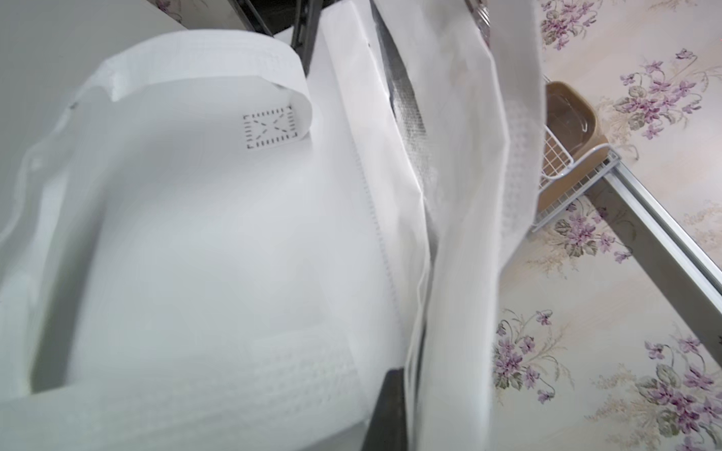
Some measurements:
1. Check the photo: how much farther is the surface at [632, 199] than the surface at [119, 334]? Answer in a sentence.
Seen from the camera, the surface at [632, 199] lies further off than the surface at [119, 334] by about 307 millimetres.
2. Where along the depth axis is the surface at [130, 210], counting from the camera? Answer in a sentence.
The surface at [130, 210] sits 127 millimetres from the camera.
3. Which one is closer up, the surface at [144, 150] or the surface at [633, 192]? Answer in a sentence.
Comparing how far the surface at [144, 150] and the surface at [633, 192] are from the camera, the nearer is the surface at [144, 150].
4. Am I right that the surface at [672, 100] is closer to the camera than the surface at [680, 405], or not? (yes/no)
no
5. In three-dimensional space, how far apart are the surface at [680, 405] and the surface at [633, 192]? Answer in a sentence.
Between the surface at [680, 405] and the surface at [633, 192], the distance is 244 millimetres.
